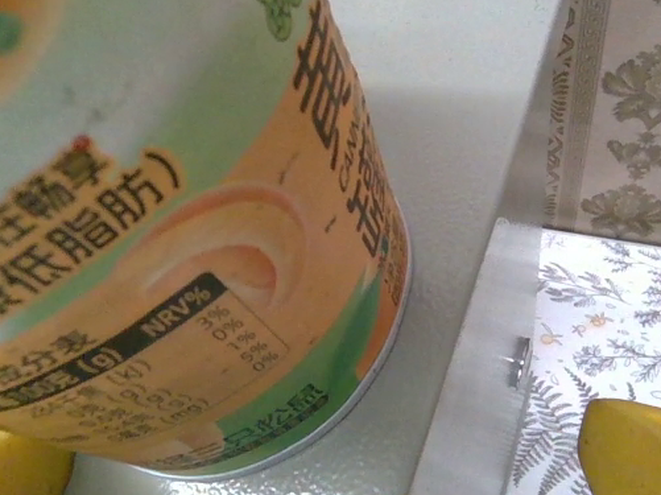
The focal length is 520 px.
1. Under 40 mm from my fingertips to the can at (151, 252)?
nope
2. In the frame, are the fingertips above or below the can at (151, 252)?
below
